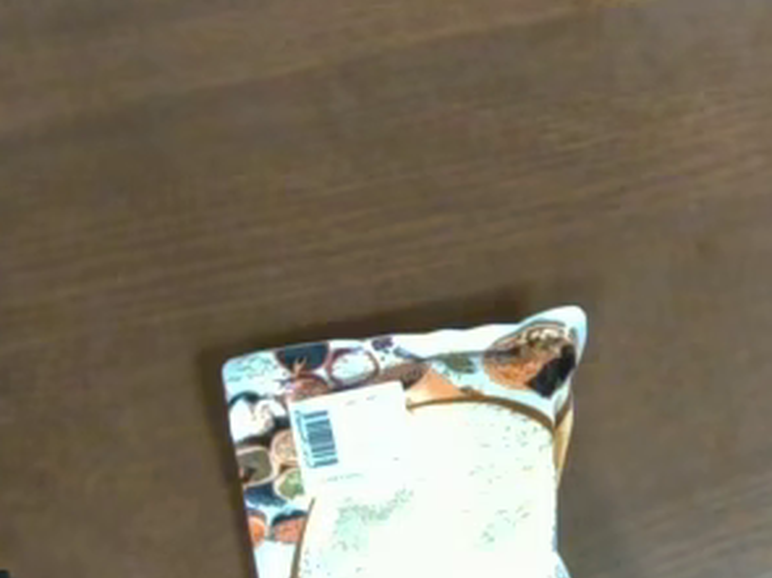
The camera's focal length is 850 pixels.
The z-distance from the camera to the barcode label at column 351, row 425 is 0.357 meters.
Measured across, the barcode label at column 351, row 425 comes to 0.045 meters.
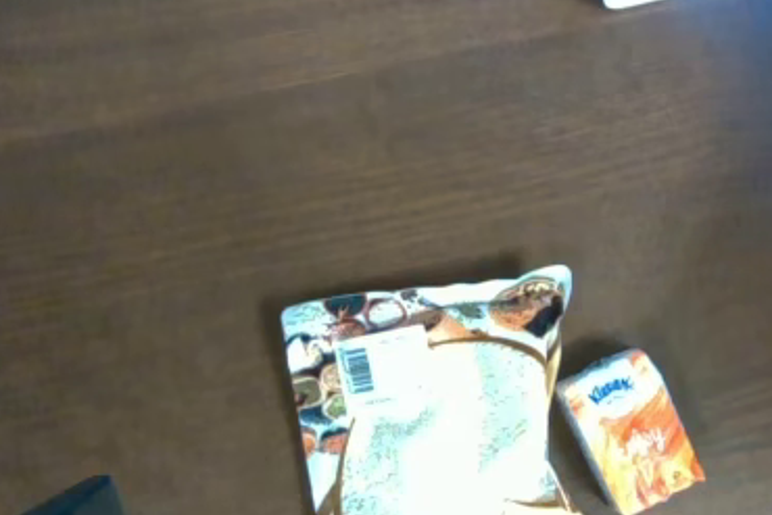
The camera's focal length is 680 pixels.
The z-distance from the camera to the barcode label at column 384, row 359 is 0.358 meters.
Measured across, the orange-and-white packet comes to 0.053 meters.
